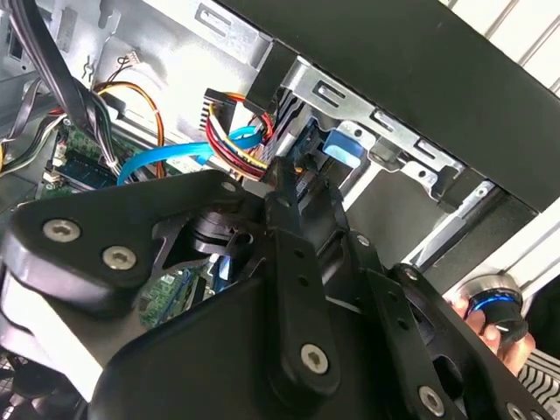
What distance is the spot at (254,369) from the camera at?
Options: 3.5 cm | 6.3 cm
6.3 cm

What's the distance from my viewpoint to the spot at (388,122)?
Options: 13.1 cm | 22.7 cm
13.1 cm

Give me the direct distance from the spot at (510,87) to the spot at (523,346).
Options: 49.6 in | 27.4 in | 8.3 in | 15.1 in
15.1 in

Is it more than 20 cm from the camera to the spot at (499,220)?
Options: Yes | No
No

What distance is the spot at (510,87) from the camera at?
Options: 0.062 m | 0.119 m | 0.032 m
0.119 m

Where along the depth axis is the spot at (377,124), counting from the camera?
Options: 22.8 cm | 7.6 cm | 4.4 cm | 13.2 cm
13.2 cm

